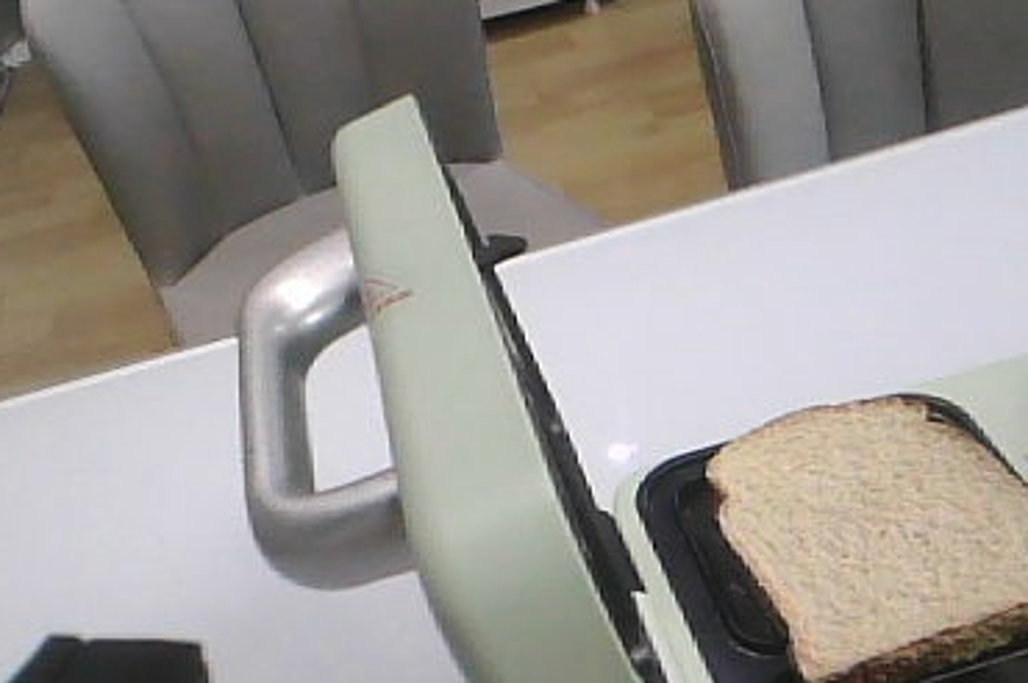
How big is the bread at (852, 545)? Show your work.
True size: about 10.1 cm
Edge pixels: (758, 580), (1024, 484)
Size in pixels = sqrt((1024 - 758)^2 + (580 - 484)^2) = 283 px
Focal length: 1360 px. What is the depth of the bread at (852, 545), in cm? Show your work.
Distance from the camera = focal length * true size / size in pixels = 1360 * 10.1 / 283 = 48.5 cm
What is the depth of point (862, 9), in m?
1.280
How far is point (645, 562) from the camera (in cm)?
50.5
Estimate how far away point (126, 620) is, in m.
0.623
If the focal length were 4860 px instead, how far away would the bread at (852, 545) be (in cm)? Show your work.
Distance from the camera = focal length * true size / size in pixels = 4860 * 10.1 / 283 = 173.4 cm
